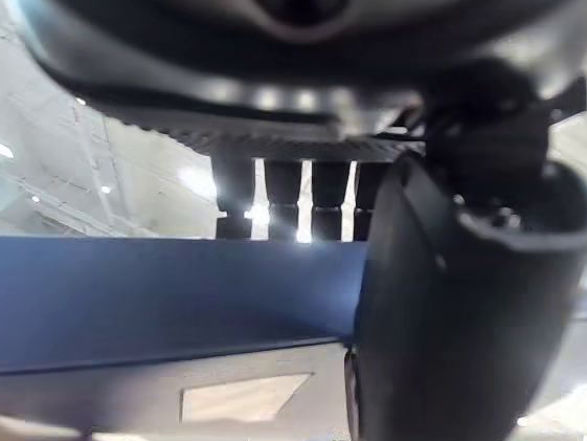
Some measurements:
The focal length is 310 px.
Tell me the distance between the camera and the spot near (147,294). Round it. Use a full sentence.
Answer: The spot near (147,294) sits 8 centimetres from the camera.
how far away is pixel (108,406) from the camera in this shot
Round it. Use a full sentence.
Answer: From the viewpoint of this photo, pixel (108,406) is 9 centimetres away.
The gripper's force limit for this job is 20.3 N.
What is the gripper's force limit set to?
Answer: The gripper's force limit is 20.3 N.
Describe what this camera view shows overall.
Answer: Large black parts fill the top and right of the view, with a row of dark slats near the middle. A flat blue surface stretches across the left, above a paler area with an angular light shape. Behind them is a bright, whitish background with several small lights.
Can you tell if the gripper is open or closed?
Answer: No, the black parts are too close and blurry to tell whether the gripper is open or closed.
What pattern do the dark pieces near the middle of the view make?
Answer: They form a row of dark upright slats with bright gaps between them.
